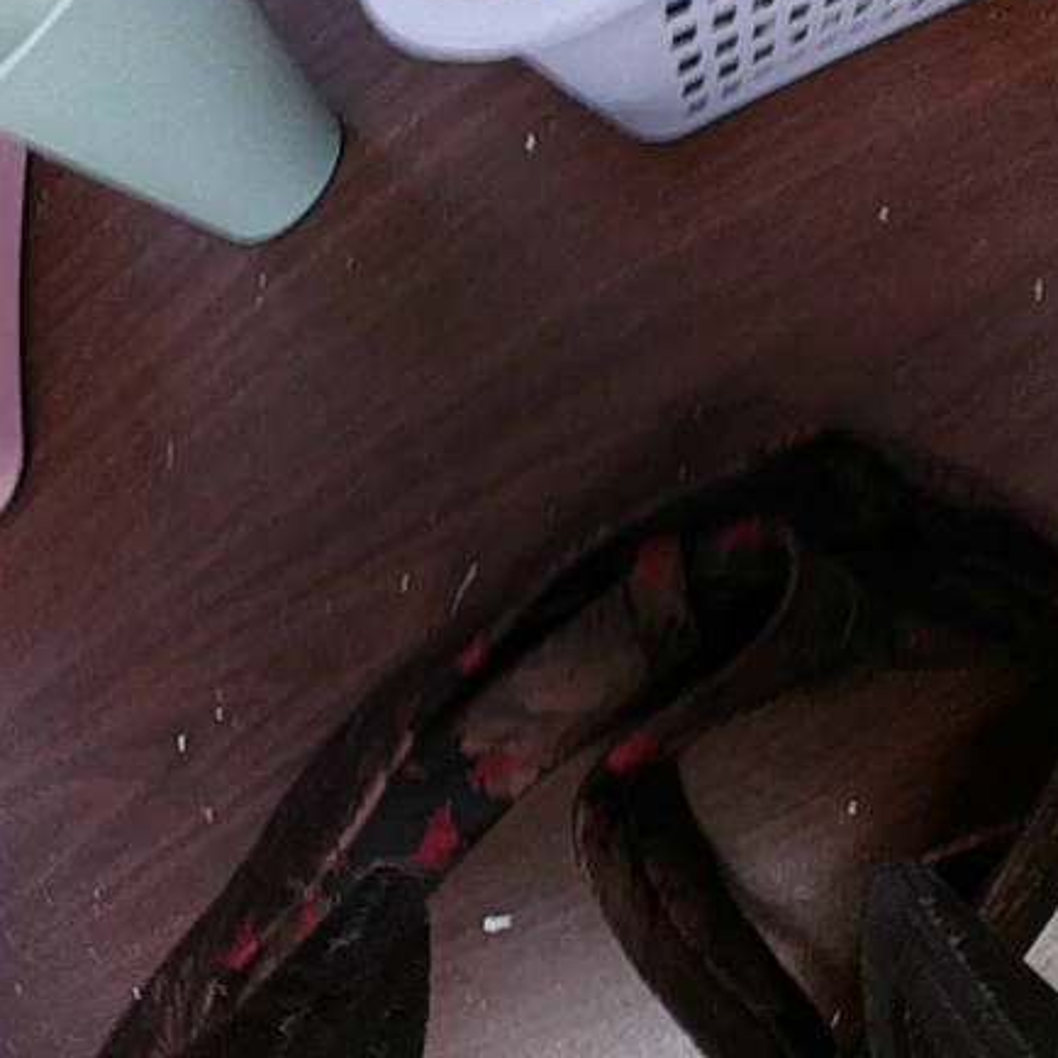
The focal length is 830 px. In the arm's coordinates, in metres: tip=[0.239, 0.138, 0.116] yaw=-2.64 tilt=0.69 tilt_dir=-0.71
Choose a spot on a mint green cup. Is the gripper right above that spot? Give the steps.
Mint green cup: at (108, 45)
Going straight down, the gripper lands at: (761, 782)
Gap right in the picture ~ -0.134 m
Gap up in the picture ~ 0.175 m
Picture right, in the arm's axes = (cos(yaw), sin(yaw)) = (cos(-2.64), sin(-2.64)) = (-0.877, -0.481)
Picture up, in the arm's axes = (-sin(yaw), cos(yaw)) = (0.481, -0.877)
Move = gap right * picture right + gap up * picture up = -0.134 * (-0.877, -0.481) + 0.175 * (0.481, -0.877) = (0.202, -0.089) m
Target = tip + move = (0.239, 0.138) + (0.202, -0.089) = (0.441, 0.049) m
Length of the move = sqrt(0.202**2 + (-0.089)**2) = 0.221 m
Lined up (within 0.02 m)? 0.221 >= 0.02, so no
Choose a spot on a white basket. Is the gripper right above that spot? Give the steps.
White basket: at (720, 8)
Going straight down, the gripper lands at: (761, 782)
Gap right in the picture ~ 0.010 m, after correcting for the viewing angle (in raw pixels, the point is left of the landing spot)
Gap up in the picture ~ 0.167 m
Picture right, in the arm's axes = (cos(yaw), sin(yaw)) = (cos(-2.64), sin(-2.64)) = (-0.877, -0.481)
Picture up, in the arm's axes = (-sin(yaw), cos(yaw)) = (0.481, -0.877)
Move = gap right * picture right + gap up * picture up = 0.010 * (-0.877, -0.481) + 0.167 * (0.481, -0.877) = (0.072, -0.151) m
Target = tip + move = (0.239, 0.138) + (0.072, -0.151) = (0.311, -0.013) m
Length of the move = sqrt(0.072**2 + (-0.151)**2) = 0.167 m
Lined up (within 0.02 m)? 0.167 >= 0.02, so no
